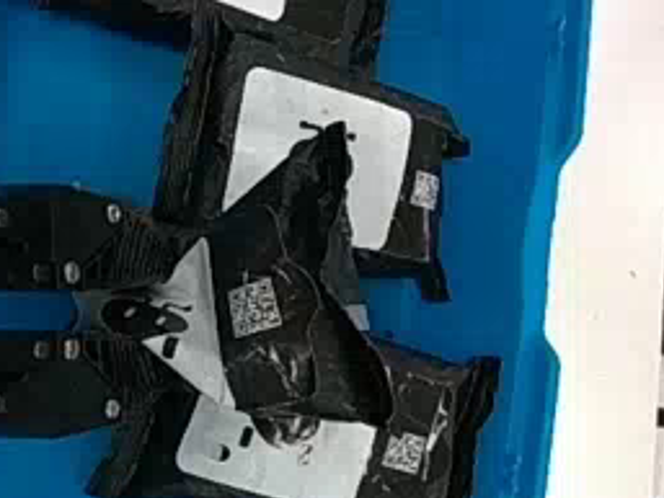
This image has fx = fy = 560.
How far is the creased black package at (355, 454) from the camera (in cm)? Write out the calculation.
Actual size ≈ 12.1 cm
Endpoints: (143, 417), (471, 475)
Size in the image = √((471 − 143)² + (475 − 417)²) = 333 px
Distance = focal length × actual size ÷ size in the image = 560 × 12.1 ÷ 333 = 20.3 cm
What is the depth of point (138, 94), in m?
0.217
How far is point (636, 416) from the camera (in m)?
0.348
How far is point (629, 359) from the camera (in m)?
0.347
